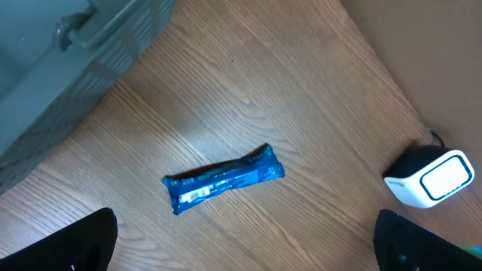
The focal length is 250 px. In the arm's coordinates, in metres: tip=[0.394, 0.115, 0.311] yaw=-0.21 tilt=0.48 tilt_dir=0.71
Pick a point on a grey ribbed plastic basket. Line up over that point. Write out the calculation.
Grey ribbed plastic basket: pixel (54, 93)
Where the gripper would land: (183, 140)
Offset right in the image ≈ -0.099 m
Offset up in the image ≈ 0.055 m
Image right, in the arm's axes = (cos(yaw), sin(yaw)) = (cos(-0.21), sin(-0.21)) = (0.978, -0.208)
Image up, in the arm's axes = (-sin(yaw), cos(yaw)) = (0.208, 0.978)
Move = offset right × image right + offset up × image up = -0.099 × (0.978, -0.208) + 0.055 × (0.208, 0.978) = (-0.085, 0.074) m
Target = tip + move = (0.394, 0.115) + (-0.085, 0.074) = (0.309, 0.189) m
Length of the move = √((-0.085)² + 0.074²) = 0.113 m
Lined up to begin with (within 0.02 m)? 0.113 ≥ 0.02, so no
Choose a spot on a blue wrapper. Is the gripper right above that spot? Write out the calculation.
Blue wrapper: pixel (198, 184)
Where the gripper would land: (183, 140)
Offset right in the image ≈ 0.019 m
Offset up in the image ≈ -0.065 m
Image right, in the arm's axes = (cos(yaw), sin(yaw)) = (cos(-0.21), sin(-0.21)) = (0.978, -0.208)
Image up, in the arm's axes = (-sin(yaw), cos(yaw)) = (0.208, 0.978)
Move = offset right × image right + offset up × image up = 0.019 × (0.978, -0.208) + (-0.065) × (0.208, 0.978) = (0.005, -0.068) m
Target = tip + move = (0.394, 0.115) + (0.005, -0.068) = (0.399, 0.047) m
Length of the move = √(0.005² + (-0.068)²) = 0.068 m
Lined up (within 0.02 m)? 0.068 ≥ 0.02, so no
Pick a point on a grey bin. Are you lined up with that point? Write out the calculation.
Grey bin: pixel (46, 79)
Where the gripper would land: (183, 140)
Offset right in the image ≈ -0.102 m
Offset up in the image ≈ 0.064 m
Image right, in the arm's axes = (cos(yaw), sin(yaw)) = (cos(-0.21), sin(-0.21)) = (0.978, -0.208)
Image up, in the arm's axes = (-sin(yaw), cos(yaw)) = (0.208, 0.978)
Move = offset right × image right + offset up × image up = -0.102 × (0.978, -0.208) + 0.064 × (0.208, 0.978) = (-0.086, 0.084) m
Target = tip + move = (0.394, 0.115) + (-0.086, 0.084) = (0.308, 0.199) m
Length of the move = √((-0.086)² + 0.084²) = 0.120 m
Lined up (within 0.02 m)? 0.120 ≥ 0.02, so no
